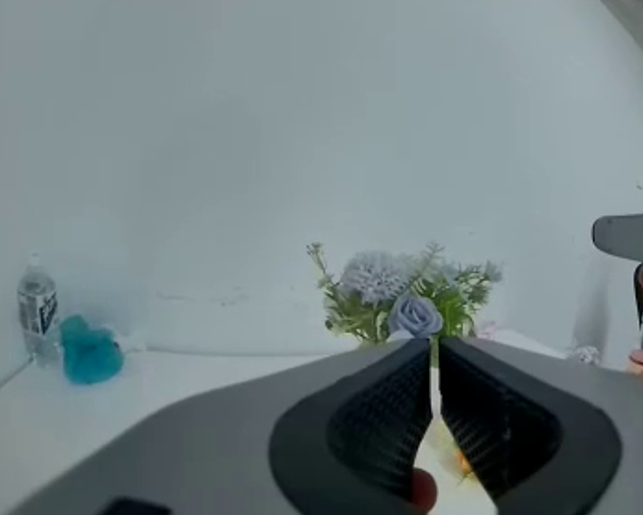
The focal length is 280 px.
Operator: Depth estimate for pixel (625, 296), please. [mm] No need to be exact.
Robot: Around 953 millimetres.
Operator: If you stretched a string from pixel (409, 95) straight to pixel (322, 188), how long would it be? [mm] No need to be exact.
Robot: Around 333 millimetres.
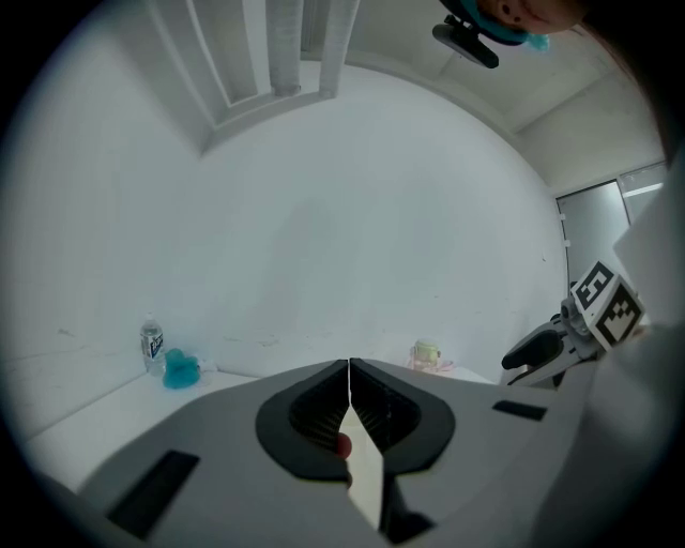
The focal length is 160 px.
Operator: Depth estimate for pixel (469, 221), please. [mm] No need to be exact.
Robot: Around 637 millimetres.
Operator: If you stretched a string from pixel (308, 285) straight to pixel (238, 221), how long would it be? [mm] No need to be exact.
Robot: Around 331 millimetres.
